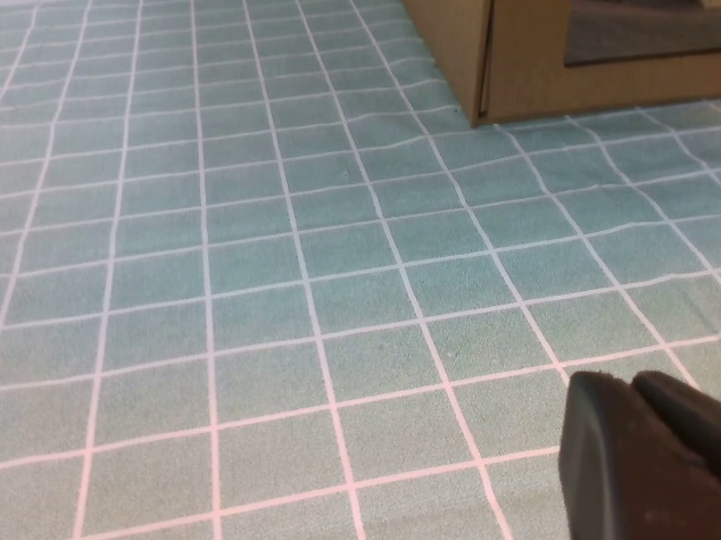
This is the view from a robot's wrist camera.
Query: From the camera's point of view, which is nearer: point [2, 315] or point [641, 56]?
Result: point [2, 315]
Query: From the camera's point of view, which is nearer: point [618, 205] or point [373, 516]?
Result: point [373, 516]
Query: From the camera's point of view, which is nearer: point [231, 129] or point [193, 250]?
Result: point [193, 250]
